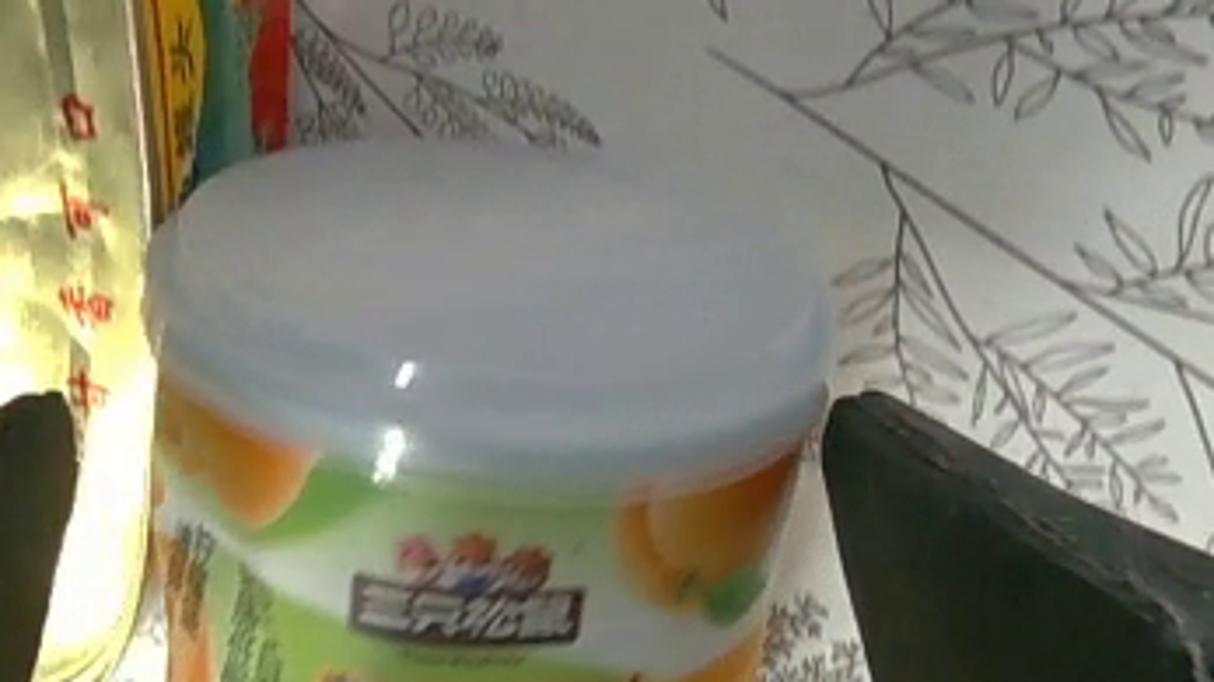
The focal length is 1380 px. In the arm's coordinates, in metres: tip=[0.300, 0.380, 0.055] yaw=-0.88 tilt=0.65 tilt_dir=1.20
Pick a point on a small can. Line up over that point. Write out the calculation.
Small can: at (495, 396)
Spot straight below the gripper: (450, 410)
Gap right in the picture ≈ 0.013 m
Gap up in the picture ≈ 0.013 m
Picture right, in the arm's axes = (cos(yaw), sin(yaw)) = (cos(-0.88), sin(-0.88)) = (0.637, -0.771)
Picture up, in the arm's axes = (-sin(yaw), cos(yaw)) = (0.771, 0.637)
Move = gap right * picture right + gap up * picture up = 0.013 * (0.637, -0.771) + 0.013 * (0.771, 0.637) = (0.018, -0.002) m
Target = tip + move = (0.300, 0.380) + (0.018, -0.002) = (0.318, 0.378) m
Length of the move = sqrt(0.018^2 + (-0.002)^2) = 0.018 m
Lined up before moving (within 0.02 m)? 0.018 < 0.02, so yes
